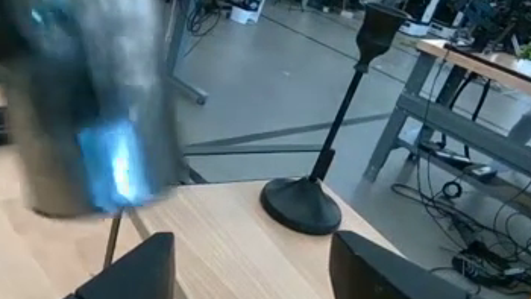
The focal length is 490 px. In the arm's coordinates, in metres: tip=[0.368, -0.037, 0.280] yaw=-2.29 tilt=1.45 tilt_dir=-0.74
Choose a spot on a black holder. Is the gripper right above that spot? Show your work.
Black holder: pixel (301, 207)
Going straight down, the gripper lands: below the picture
Error right in the picture ≈ 0.092 m
Error up in the picture ≈ 0.240 m
Picture right, in the arm's axes = (cos(yaw), sin(yaw)) = (cos(-2.29), sin(-2.29)) = (-0.659, -0.752)
Picture up, in the arm's axes = (-sin(yaw), cos(yaw)) = (0.752, -0.659)
Move = error right × picture right + error up × picture up = 0.092 × (-0.659, -0.752) + 0.240 × (0.752, -0.659) = (0.120, -0.227) m
New position = tip + move = (0.368, -0.037) + (0.120, -0.227) = (0.488, -0.264) m
Length of the move = √(0.120² + (-0.227)²) = 0.257 m
Lined up (within 0.02 m)? 0.257 ≥ 0.02, so no
